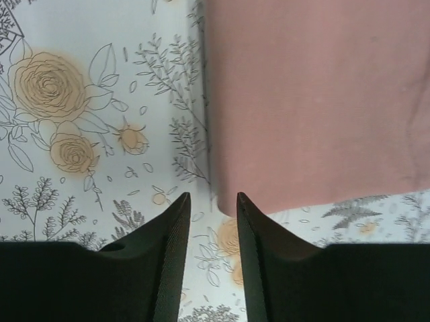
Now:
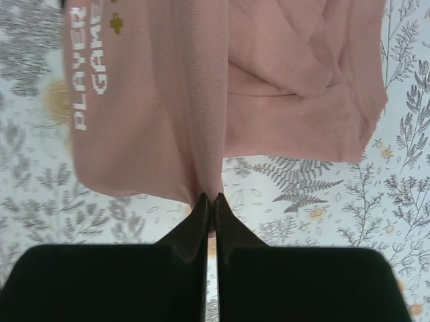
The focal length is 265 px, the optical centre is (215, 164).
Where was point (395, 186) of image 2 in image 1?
out of view
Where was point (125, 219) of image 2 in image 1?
hidden
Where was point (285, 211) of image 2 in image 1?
[334, 228]
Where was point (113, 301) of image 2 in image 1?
on the gripper
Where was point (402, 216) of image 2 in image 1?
out of view
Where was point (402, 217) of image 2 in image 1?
out of view
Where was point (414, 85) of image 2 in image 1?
out of view
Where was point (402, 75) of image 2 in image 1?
out of view
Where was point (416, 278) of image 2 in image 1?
out of view
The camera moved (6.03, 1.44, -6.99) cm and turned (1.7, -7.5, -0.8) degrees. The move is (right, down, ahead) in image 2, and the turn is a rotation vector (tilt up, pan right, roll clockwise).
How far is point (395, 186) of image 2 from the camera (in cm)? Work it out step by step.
In image 1: out of view, so can't triangulate
Depth: about 28.8 cm
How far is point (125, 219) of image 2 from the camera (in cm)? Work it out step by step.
In image 1: hidden, so can't triangulate
Depth: about 28.0 cm
